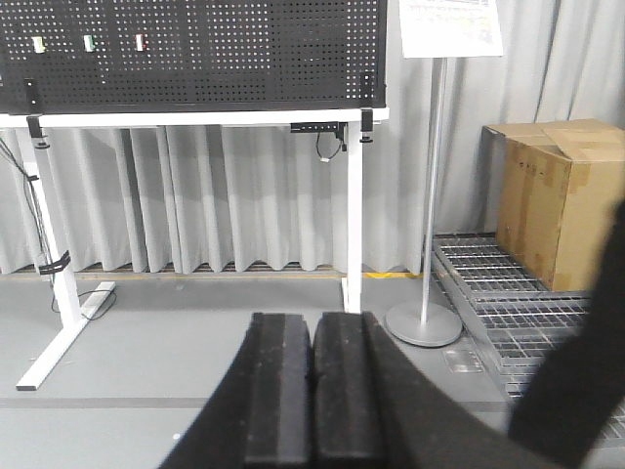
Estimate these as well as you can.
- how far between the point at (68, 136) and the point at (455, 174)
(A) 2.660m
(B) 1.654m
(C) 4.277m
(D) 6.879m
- B
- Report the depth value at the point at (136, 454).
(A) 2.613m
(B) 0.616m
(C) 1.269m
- C
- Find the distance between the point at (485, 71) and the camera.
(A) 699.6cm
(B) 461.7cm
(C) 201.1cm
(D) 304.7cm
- C
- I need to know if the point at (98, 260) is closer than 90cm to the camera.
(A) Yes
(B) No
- B
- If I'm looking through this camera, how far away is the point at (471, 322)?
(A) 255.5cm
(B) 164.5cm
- B
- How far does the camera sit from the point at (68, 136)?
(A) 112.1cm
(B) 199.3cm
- B
